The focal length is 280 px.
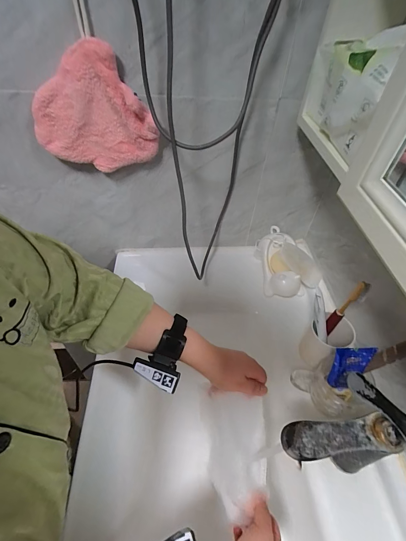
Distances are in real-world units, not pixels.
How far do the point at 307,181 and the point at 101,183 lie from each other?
0.427m

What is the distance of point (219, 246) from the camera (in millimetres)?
728

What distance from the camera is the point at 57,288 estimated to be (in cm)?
33.2

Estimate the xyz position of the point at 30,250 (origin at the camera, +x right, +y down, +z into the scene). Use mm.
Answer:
(-197, -23, 322)

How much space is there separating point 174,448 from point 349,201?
513mm

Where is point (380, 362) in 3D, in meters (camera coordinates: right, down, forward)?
(0.260, 0.134, 0.413)

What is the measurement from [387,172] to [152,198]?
0.445 m

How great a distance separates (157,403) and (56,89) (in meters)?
0.563

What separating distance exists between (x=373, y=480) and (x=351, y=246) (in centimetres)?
37.6

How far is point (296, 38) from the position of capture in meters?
0.522

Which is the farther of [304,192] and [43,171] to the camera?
[304,192]

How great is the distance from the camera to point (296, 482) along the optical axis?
0.483 meters

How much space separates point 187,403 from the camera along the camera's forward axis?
56.0 centimetres

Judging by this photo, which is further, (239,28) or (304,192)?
(304,192)

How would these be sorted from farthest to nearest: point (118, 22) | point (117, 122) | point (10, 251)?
point (117, 122) > point (118, 22) > point (10, 251)

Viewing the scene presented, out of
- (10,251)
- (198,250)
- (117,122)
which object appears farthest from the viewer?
(198,250)

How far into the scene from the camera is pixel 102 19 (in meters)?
0.396

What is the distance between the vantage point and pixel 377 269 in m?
0.440

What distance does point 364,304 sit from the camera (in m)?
0.481

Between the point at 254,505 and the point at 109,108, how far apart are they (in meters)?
0.615

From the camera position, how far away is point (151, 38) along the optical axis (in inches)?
15.27

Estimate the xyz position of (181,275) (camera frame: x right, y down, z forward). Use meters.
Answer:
(-0.052, 0.011, 0.670)

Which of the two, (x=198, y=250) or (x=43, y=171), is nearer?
(x=43, y=171)
